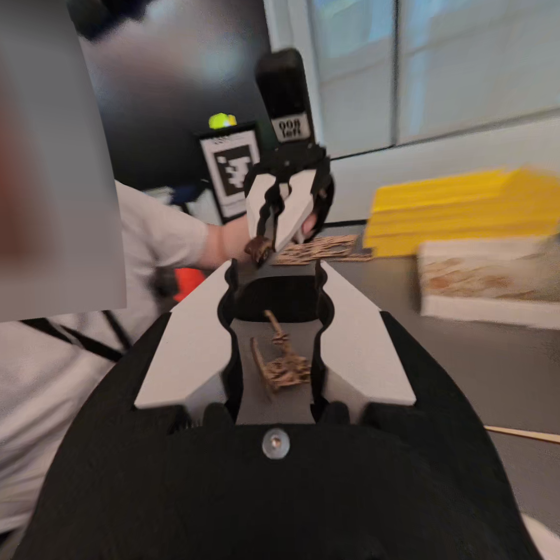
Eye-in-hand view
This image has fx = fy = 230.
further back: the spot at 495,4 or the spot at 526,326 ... The spot at 495,4.
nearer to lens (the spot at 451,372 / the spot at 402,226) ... The spot at 451,372.
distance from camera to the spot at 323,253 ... 57.5 centimetres.
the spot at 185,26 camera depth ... 118.8 centimetres.
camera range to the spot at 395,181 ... 244.0 centimetres.
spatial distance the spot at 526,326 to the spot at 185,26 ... 179.1 centimetres.
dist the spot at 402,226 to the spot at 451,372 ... 28.4 centimetres.
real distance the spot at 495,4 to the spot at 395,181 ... 130.0 centimetres.
